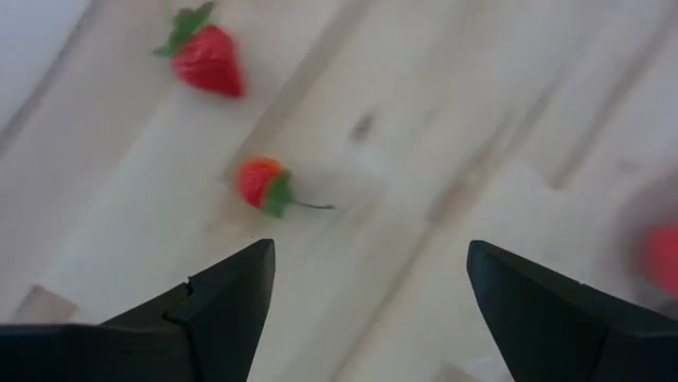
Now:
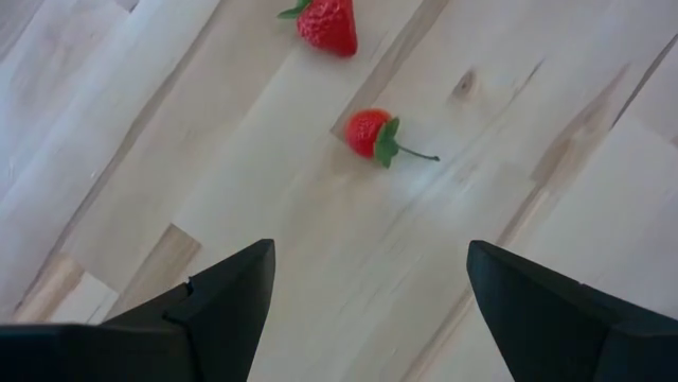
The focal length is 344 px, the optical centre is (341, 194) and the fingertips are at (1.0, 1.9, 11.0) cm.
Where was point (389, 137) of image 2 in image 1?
[280, 188]
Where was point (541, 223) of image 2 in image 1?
[435, 259]
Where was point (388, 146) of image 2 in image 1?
[280, 197]
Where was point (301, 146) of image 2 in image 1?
[188, 195]
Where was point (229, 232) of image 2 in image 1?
[109, 290]
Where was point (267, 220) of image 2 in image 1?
[152, 275]
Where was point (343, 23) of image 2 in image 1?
[224, 69]
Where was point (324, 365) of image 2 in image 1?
out of view
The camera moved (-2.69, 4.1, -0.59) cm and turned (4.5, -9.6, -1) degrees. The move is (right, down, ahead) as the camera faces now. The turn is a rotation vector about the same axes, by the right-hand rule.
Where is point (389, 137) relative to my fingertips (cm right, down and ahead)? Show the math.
In image 1: (280, 188)
Lens distortion: small
Corrected for the turn = (280, 188) rotated by (-4.5, 9.6, 1) degrees = (338, 214)
Shift in y = 214 - 137 = 77 px
Pixels from centre = 214 - 194 = 20 px
Depth = (focal length * move down - pixels from centre * move ahead) / shift = (344 * 4.1 - 20 * (-0.59)) / 77 = (1410.4 - (-11.8)) / 77 = 1422.2 / 77 = 18.5 cm
Right of the camera = (x - centre x) * depth / focal length = (389 - 341) * 18.5 / 344 = 2.6 cm
Down from the camera = (y - centre y) * depth / focal length = (137 - 194) * 18.5 / 344 = -3.1 cm
Offset = (right, down, depth) - fingertips = (2.6, -3.1, 18.5) - (1.0, 1.9, 11.0) = (1.6, -5.0, 7.5) cm
Would closing now pinch that exact spot? no
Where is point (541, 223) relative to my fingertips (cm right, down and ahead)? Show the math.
In image 1: (435, 259)
Lens distortion: small
Corrected for the turn = (435, 259) rotated by (-4.5, 9.6, 1) degrees = (502, 295)
Shift in y = 295 - 223 = 72 px
Pixels from centre = 295 - 194 = 101 px
Depth = (focal length * move down - pixels from centre * move ahead) / shift = (344 * 4.1 - 101 * (-0.59)) / 72 = (1410.4 - (-59.59)) / 72 = 1469.99 / 72 = 20.4 cm
Right of the camera = (x - centre x) * depth / focal length = (541 - 341) * 20.4 / 344 = 11.9 cm
Down from the camera = (y - centre y) * depth / focal length = (223 - 194) * 20.4 / 344 = 1.7 cm
Offset = (right, down, depth) - fingertips = (11.9, 1.7, 20.4) - (1.0, 1.9, 11.0) = (10.9, -0.2, 9.4) cm
Would closing now pinch that exact spot? no
